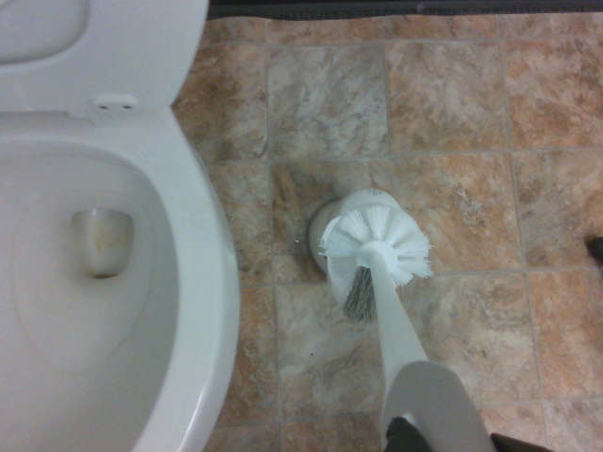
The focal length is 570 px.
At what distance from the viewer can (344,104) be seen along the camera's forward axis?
36.89 inches

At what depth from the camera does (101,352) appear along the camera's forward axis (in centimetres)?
65.9

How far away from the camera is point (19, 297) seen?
667 millimetres

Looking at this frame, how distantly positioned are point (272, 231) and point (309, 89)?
0.243m

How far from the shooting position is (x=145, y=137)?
53.8cm

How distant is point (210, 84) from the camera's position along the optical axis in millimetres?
931

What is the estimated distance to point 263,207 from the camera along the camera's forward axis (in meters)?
0.900

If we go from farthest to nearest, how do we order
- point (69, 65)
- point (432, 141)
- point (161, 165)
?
point (432, 141) > point (161, 165) > point (69, 65)

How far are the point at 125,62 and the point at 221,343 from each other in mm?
244

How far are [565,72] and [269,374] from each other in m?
0.685

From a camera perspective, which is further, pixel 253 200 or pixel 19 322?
pixel 253 200

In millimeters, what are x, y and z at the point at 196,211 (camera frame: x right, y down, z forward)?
(-96, -13, 526)

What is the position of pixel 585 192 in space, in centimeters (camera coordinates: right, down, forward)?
(45.2, -5.3, 92.4)

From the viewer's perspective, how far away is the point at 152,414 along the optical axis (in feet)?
1.551

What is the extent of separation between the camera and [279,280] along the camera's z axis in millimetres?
878

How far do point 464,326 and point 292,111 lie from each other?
1.412 feet

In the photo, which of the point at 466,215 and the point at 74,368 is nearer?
the point at 74,368

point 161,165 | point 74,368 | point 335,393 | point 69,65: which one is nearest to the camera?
point 69,65

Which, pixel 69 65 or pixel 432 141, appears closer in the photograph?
pixel 69 65

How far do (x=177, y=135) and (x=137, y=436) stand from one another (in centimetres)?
26.7

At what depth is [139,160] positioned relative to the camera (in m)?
0.535

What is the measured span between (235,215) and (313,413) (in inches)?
12.49

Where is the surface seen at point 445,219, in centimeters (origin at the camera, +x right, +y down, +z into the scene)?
(22.6, -1.0, 90.8)
